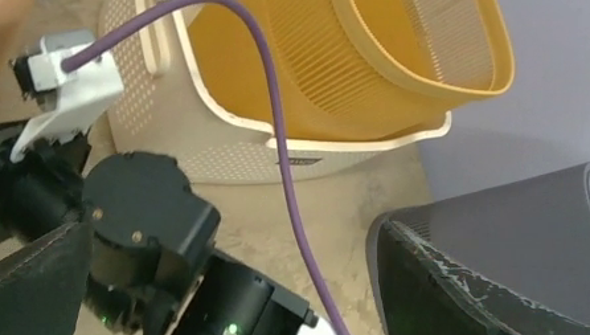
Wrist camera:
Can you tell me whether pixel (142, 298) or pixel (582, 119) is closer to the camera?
pixel (142, 298)
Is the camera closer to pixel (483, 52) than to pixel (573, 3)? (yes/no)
Yes.
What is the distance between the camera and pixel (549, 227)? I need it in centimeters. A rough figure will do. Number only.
64
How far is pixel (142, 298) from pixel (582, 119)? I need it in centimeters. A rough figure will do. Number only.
73
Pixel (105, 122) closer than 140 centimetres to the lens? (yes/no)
Yes.
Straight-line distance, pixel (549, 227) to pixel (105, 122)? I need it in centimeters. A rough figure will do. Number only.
50
